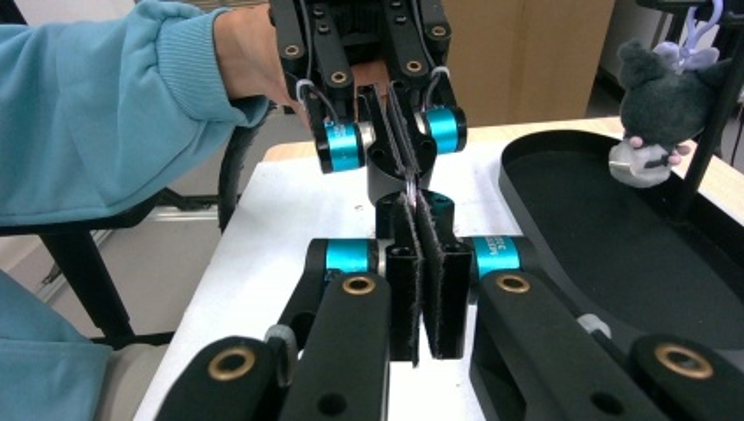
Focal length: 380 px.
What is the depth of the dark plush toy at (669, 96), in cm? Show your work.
True span ≈ 11.4 cm
Opposite edges: (662, 182), (674, 44)
Apparent span = √((674 - 662)² + (182 - 44)²) = 139 px
Distance = focal length × true span / apparent span = 380 × 11.4 / 139 = 31.2 cm
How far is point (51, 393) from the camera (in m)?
0.350
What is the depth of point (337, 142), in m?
0.131
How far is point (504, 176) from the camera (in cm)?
39.8
